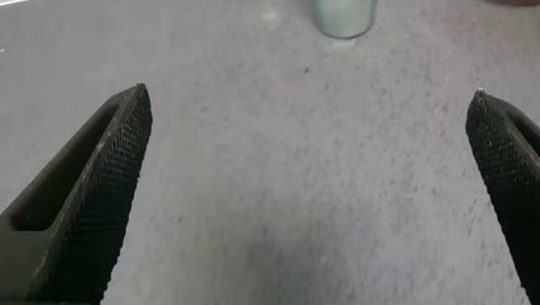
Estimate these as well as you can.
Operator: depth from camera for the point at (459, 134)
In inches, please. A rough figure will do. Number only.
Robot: 16
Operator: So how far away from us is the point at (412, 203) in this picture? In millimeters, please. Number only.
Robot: 380
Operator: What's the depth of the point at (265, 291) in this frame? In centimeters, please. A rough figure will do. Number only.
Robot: 37
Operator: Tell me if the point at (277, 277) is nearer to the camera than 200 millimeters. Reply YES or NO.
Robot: NO
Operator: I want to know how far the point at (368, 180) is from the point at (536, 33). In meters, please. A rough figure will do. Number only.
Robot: 0.25
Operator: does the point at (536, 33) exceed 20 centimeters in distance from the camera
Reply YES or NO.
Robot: YES
